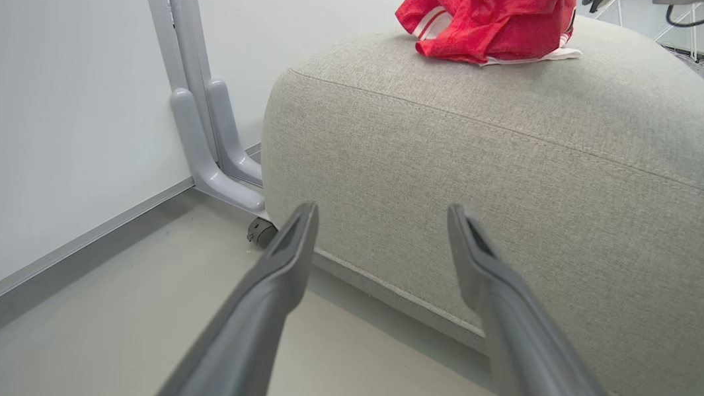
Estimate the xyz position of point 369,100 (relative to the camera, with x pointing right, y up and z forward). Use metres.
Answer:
(0.017, 0.092, 0.306)

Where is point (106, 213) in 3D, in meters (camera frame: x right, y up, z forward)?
(-0.358, -0.022, 0.487)

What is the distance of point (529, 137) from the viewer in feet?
0.81

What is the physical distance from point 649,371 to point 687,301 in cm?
7.5

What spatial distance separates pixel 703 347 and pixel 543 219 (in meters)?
0.15

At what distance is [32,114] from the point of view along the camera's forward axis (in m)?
0.37

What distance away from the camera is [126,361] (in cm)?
39.7

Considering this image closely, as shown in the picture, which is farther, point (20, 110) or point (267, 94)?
point (267, 94)

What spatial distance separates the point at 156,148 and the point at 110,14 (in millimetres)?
190

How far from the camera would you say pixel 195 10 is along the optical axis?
49.4 cm

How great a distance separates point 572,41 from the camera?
39.1 cm

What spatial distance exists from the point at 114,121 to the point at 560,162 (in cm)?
53.4

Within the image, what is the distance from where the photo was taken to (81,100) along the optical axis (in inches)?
16.16

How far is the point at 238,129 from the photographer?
2.117 feet

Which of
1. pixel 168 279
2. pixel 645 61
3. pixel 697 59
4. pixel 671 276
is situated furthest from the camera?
pixel 697 59

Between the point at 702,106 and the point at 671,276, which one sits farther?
the point at 702,106

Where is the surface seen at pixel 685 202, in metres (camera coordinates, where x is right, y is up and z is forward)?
(0.232, -0.003, 0.203)

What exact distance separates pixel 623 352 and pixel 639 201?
12.9 cm

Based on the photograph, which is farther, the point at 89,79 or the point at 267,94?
the point at 267,94

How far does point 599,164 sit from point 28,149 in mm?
579

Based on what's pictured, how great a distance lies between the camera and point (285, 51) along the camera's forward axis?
67.7 centimetres

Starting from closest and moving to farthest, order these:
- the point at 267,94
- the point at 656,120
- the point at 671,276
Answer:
the point at 671,276, the point at 656,120, the point at 267,94

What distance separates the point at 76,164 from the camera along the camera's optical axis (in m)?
0.43
